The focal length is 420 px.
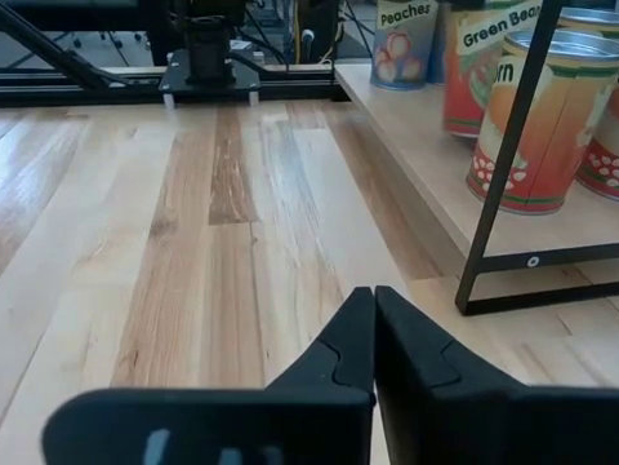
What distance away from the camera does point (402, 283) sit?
279mm

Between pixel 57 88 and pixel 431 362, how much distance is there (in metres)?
0.614

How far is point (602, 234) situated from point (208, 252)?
26.1cm

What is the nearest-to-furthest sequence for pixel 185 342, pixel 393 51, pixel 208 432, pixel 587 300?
pixel 208 432
pixel 185 342
pixel 587 300
pixel 393 51

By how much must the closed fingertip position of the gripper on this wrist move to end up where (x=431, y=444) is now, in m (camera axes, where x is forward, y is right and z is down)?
(-0.049, 0.002, 0.011)

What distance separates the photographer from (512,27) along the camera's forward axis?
28.8 cm

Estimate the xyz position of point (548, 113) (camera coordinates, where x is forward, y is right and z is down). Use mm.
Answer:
(230, 135, -67)

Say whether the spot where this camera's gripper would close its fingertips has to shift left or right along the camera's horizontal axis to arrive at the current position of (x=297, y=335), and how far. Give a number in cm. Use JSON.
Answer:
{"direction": "left", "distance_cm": 2.3}

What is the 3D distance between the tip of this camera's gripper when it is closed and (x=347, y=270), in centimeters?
18.2

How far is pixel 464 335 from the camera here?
0.798 feet

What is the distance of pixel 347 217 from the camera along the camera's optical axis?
343 millimetres

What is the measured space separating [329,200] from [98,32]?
2.741ft

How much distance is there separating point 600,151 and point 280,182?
25.3 cm

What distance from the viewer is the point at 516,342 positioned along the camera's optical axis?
23.8 cm

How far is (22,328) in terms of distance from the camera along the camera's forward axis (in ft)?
0.805

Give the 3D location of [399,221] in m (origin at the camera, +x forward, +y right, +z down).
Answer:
(0.340, 0.073, -0.009)

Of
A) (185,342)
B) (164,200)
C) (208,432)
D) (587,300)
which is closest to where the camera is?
(208,432)

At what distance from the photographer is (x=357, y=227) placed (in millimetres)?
331

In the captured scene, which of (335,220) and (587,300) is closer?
(587,300)

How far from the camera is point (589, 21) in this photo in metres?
0.300

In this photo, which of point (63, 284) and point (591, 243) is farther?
point (63, 284)

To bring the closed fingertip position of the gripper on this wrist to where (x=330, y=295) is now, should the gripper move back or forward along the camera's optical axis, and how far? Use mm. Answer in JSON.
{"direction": "forward", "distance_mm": 162}

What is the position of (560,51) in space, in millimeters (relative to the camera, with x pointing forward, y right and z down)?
(220, 136, -98)

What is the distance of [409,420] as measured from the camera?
0.069m

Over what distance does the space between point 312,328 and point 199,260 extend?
0.101 meters

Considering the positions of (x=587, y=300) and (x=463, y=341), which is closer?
(x=463, y=341)

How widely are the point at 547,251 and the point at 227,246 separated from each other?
0.212 m
